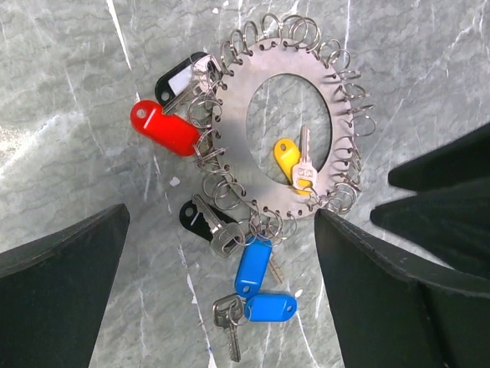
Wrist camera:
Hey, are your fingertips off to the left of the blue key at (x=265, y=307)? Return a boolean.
true
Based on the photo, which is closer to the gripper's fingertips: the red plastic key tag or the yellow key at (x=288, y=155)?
red plastic key tag
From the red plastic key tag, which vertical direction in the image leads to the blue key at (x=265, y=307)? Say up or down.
down
